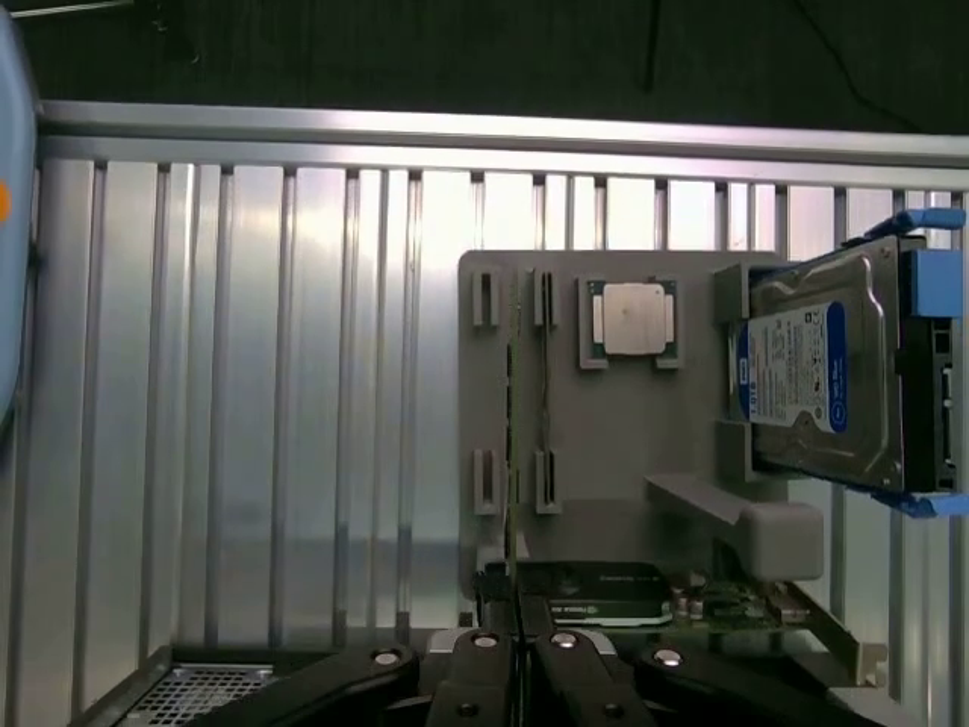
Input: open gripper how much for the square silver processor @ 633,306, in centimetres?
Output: 3.9
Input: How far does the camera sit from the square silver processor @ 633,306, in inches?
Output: 14.2
